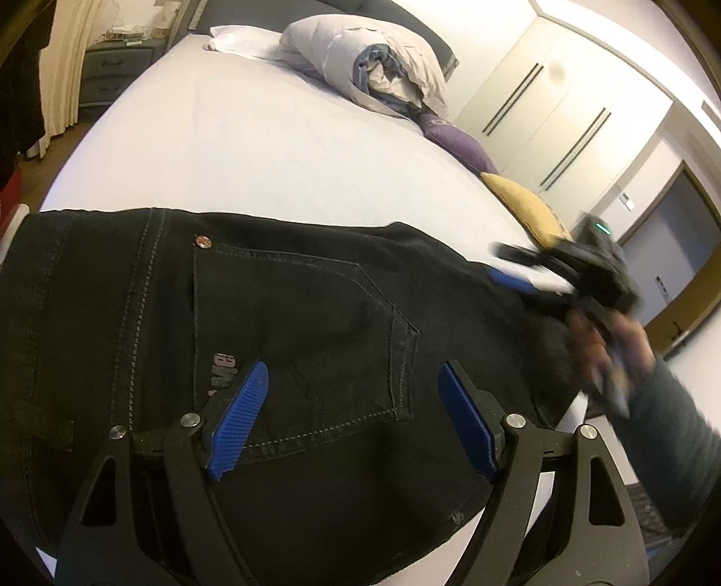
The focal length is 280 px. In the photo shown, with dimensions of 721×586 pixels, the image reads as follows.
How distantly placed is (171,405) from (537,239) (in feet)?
3.47

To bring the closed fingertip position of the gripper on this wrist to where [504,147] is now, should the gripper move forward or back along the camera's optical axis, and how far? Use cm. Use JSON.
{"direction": "forward", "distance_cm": 204.4}

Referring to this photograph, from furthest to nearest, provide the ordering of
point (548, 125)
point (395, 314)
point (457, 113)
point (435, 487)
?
point (457, 113) → point (548, 125) → point (395, 314) → point (435, 487)

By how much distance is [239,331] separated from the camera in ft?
0.42

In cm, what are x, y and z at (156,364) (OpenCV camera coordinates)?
(-8.5, 3.1, 9.4)

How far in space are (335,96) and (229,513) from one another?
3.470ft

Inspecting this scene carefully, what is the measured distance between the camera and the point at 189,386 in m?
0.10

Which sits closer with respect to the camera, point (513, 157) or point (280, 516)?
point (280, 516)

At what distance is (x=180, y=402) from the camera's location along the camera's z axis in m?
0.09

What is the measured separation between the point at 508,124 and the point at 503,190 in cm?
196.2

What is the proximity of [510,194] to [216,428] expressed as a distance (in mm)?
1129

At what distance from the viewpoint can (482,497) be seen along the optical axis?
0.11 meters

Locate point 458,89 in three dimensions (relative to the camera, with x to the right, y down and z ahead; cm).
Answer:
(105.9, -206.0, 207.2)

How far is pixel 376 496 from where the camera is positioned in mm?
102

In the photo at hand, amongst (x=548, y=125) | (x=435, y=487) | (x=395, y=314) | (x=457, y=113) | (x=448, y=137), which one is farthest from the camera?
(x=457, y=113)

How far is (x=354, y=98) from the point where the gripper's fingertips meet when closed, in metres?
1.02

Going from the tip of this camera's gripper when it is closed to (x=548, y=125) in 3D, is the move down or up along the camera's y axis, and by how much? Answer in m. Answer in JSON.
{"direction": "up", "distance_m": 1.587}

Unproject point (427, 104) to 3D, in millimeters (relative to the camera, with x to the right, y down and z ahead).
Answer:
(405, -1028, 1208)

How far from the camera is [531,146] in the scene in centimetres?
195.0

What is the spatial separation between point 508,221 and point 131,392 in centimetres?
98.8

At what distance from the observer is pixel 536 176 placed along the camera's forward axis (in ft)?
6.61

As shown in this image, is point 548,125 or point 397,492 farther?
point 548,125

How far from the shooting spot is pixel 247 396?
3.35 inches

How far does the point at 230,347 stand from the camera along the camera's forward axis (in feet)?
0.40

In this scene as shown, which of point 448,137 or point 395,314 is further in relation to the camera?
point 448,137

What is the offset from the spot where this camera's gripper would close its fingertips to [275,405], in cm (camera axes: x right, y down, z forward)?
(-3.6, 1.8, -1.2)

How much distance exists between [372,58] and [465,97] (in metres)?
2.23
